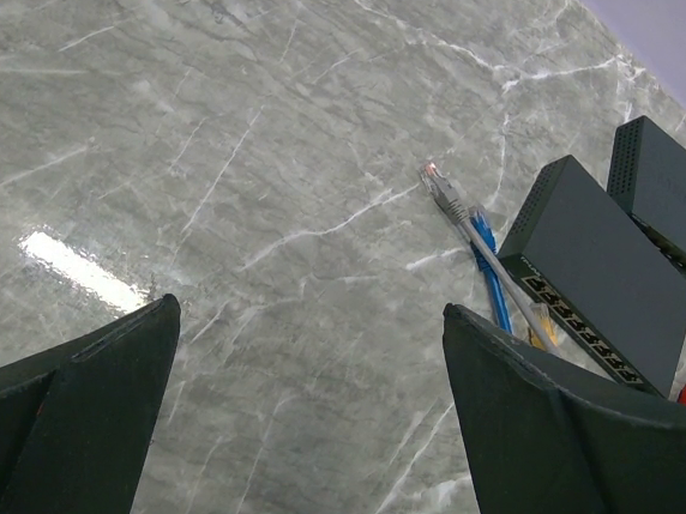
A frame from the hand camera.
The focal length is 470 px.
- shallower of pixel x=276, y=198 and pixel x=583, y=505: pixel x=583, y=505
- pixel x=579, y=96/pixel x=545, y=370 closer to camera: pixel x=545, y=370
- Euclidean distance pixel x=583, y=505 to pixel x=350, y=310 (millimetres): 197
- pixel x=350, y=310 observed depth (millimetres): 265
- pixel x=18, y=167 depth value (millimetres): 205
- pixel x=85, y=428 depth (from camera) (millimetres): 92
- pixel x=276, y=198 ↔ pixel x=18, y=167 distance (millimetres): 122
